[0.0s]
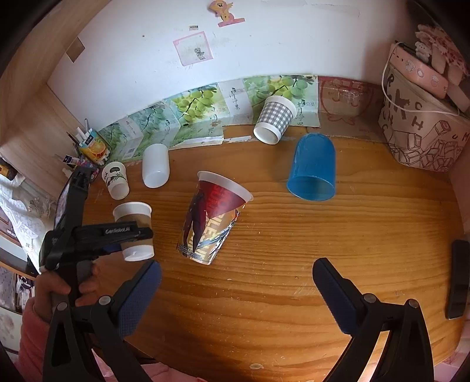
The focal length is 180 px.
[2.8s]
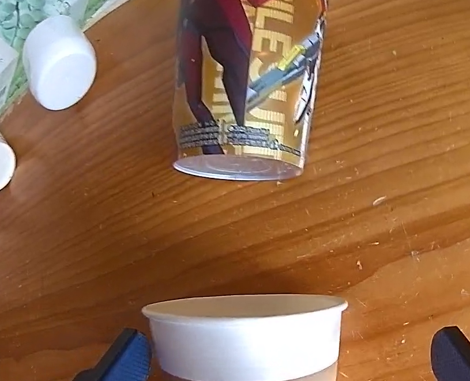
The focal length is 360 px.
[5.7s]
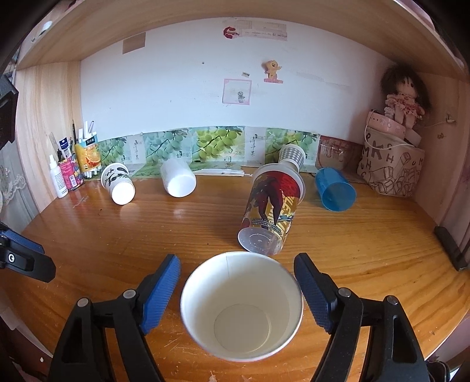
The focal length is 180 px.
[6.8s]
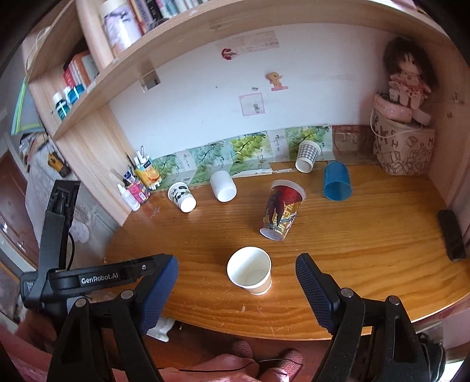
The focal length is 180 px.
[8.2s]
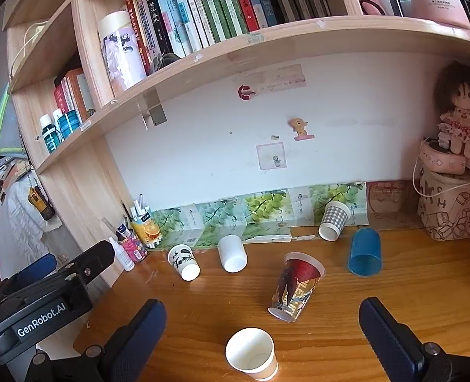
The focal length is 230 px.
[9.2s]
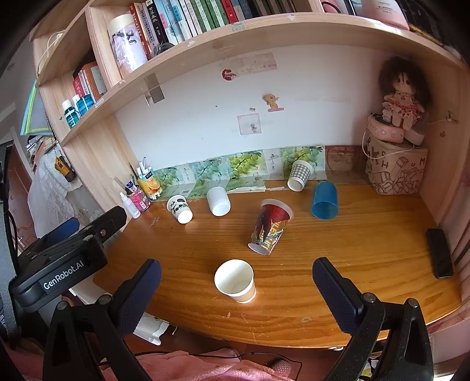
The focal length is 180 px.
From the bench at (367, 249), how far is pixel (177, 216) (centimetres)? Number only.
54.4
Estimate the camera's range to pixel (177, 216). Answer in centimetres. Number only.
55.2
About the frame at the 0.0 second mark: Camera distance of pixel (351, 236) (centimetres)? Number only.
22.6
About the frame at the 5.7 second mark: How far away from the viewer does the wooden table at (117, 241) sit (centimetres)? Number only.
23.7
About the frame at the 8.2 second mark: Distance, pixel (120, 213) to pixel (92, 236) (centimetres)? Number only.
14.3
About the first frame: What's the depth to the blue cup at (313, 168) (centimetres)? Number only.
22.4
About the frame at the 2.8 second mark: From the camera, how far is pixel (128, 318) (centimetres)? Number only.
19.0
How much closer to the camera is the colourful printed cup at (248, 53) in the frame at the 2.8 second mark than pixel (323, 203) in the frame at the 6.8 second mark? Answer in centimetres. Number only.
29.2
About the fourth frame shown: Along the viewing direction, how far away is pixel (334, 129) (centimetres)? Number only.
48.4
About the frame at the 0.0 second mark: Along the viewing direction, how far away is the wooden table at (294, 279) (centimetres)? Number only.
22.5
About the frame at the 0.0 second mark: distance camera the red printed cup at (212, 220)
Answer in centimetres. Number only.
22.6
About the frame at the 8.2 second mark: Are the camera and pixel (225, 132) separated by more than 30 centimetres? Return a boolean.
true
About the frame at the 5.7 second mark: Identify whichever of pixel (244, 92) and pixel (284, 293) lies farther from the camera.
pixel (244, 92)
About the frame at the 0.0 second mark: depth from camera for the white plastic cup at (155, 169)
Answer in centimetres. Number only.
33.2
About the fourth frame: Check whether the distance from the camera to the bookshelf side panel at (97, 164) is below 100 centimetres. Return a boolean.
true
